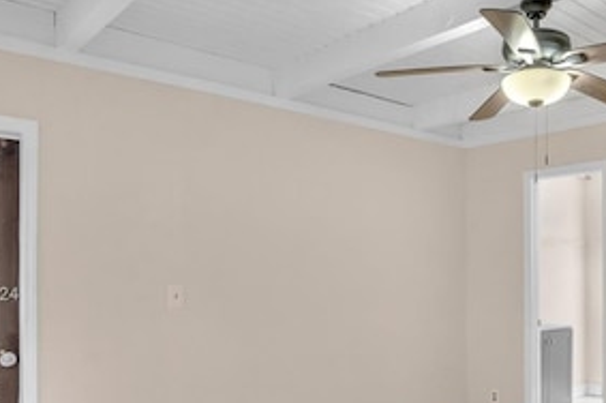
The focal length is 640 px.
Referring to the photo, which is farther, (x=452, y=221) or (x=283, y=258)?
(x=452, y=221)

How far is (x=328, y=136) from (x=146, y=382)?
2059 millimetres

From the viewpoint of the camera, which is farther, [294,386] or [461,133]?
[461,133]

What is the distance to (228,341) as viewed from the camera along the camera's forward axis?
4.10m

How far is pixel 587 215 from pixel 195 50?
4582 mm

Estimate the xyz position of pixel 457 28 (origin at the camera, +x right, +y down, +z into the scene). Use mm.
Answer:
(749, -813, 3115)

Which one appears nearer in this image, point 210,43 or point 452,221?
point 210,43

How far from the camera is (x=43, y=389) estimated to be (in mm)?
3520

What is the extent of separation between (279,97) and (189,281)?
1.35m

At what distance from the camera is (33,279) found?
3.55 meters

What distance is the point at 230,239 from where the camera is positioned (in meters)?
4.18

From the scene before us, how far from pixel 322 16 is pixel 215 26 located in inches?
25.1

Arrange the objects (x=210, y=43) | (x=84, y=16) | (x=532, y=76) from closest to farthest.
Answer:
(x=532, y=76) → (x=84, y=16) → (x=210, y=43)

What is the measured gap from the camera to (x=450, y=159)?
5408mm

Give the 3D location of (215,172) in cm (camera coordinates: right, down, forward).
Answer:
(-50, -15, 418)

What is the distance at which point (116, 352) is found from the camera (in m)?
3.73

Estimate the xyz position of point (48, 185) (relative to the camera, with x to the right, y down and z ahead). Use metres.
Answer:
(-1.27, -0.05, 3.66)

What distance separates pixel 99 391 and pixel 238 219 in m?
1.29

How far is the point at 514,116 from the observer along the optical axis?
16.3 feet

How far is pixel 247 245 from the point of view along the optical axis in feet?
13.9

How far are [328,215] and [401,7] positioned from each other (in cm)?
165

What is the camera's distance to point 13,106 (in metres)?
3.64

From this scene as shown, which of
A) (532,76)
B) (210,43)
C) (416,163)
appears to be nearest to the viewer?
(532,76)
